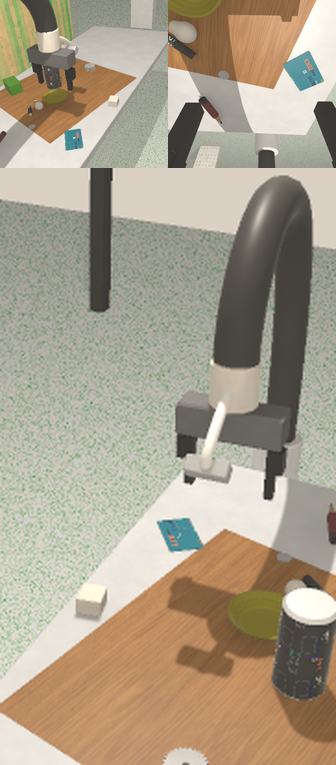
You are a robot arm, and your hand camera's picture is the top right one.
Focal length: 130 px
the coin near (223,74) observed depth = 0.272 m
distance between the card near (303,71) and the bulb near (178,28) = 0.222 m
which farther the card near (303,71) or the bulb near (178,28) = The card
depth to the surface at (180,20) = 0.208 m
